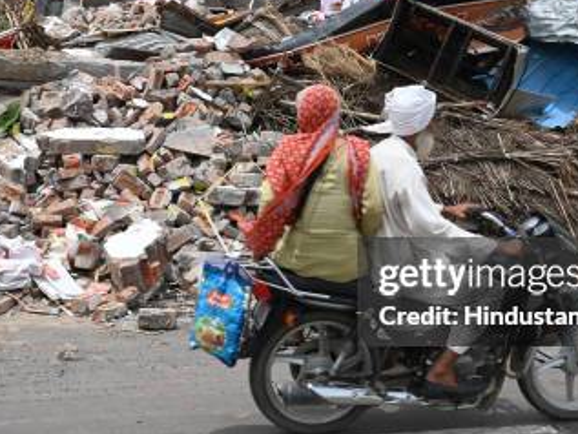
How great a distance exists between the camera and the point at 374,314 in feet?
16.4

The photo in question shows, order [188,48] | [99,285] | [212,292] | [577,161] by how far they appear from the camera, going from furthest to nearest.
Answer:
[188,48]
[577,161]
[99,285]
[212,292]

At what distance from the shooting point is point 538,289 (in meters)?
5.10

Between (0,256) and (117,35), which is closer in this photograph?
(0,256)

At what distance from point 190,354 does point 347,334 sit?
182 cm

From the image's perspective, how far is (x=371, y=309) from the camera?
16.4 feet

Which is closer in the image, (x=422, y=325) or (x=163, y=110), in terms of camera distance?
(x=422, y=325)

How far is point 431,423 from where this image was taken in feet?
17.7

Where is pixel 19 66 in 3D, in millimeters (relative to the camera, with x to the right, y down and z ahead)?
(-2701, -1504, 10530)

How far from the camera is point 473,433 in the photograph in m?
5.26

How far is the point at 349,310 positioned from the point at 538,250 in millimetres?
942

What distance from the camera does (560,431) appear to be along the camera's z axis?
5.33 metres

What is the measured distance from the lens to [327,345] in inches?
202

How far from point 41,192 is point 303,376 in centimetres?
460

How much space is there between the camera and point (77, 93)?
32.9ft

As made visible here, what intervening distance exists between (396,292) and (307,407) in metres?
0.73

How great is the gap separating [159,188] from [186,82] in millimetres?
1770

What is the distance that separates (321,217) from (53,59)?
6.65 meters

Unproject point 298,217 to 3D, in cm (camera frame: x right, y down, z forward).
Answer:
(4, 0, 500)

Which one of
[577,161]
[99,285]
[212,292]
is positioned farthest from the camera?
[577,161]

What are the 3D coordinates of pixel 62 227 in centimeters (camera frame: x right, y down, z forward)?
(-183, 8, 859)

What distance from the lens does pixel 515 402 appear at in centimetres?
566

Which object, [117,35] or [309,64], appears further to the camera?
[117,35]
